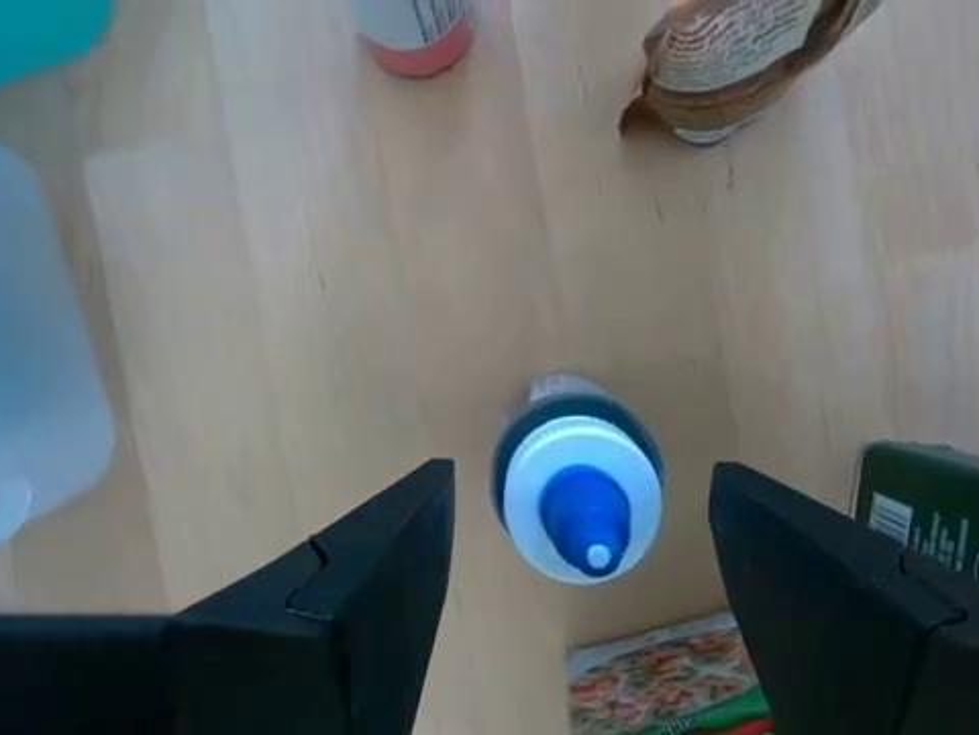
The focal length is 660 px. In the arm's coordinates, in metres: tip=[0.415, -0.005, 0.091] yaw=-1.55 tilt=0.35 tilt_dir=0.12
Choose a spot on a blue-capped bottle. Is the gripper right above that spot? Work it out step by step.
Blue-capped bottle: at (576, 466)
Spot straight below the gripper: (581, 489)
Error right in the image ≈ -0.001 m
Error up in the image ≈ 0.004 m
Image right, in the arm's axes = (cos(yaw), sin(yaw)) = (cos(-1.55), sin(-1.55)) = (0.021, -1.000)
Image up, in the arm's axes = (-sin(yaw), cos(yaw)) = (1.000, 0.021)
Move = error right · image right + error up · image up = -0.001 · (0.021, -1.000) + 0.004 · (1.000, 0.021) = (0.004, 0.001) m
Goal = tip + move = (0.415, -0.005) + (0.004, 0.001) = (0.419, -0.004) m
Distance to move = √(0.004² + 0.001²) = 0.004 m
Lined up (within 0.02 m)? 0.004 < 0.02, so yes
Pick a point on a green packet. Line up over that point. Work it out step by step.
Green packet: at (665, 682)
Spot straight below the gripper: (581, 489)
Error right in the image ≈ 0.026 m
Error up in the image ≈ -0.065 m
Image right, in the arm's axes = (cos(yaw), sin(yaw)) = (cos(-1.55), sin(-1.55)) = (0.021, -1.000)
Image up, in the arm's axes = (-sin(yaw), cos(yaw)) = (1.000, 0.021)
Move = error right · image right + error up · image up = 0.026 · (0.021, -1.000) + (-0.065) · (1.000, 0.021) = (-0.064, -0.027) m
Goal = tip + move = (0.415, -0.005) + (-0.064, -0.027) = (0.351, -0.032) m
Distance to move = √((-0.064)² + (-0.027)²) = 0.069 m
Lined up before moving (within 0.02 m)? 0.069 ≥ 0.02, so no
